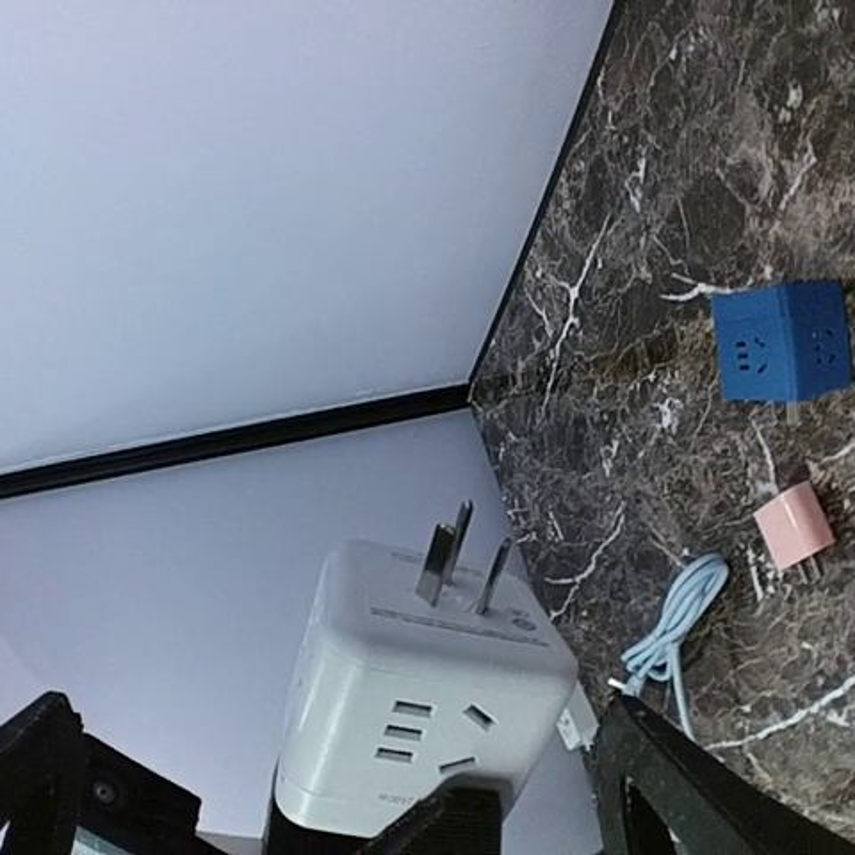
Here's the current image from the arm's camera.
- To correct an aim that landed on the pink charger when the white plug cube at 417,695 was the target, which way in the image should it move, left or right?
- left
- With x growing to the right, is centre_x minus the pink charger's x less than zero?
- yes
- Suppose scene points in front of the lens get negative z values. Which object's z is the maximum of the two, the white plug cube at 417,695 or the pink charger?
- the white plug cube
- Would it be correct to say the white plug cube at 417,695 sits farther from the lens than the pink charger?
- no
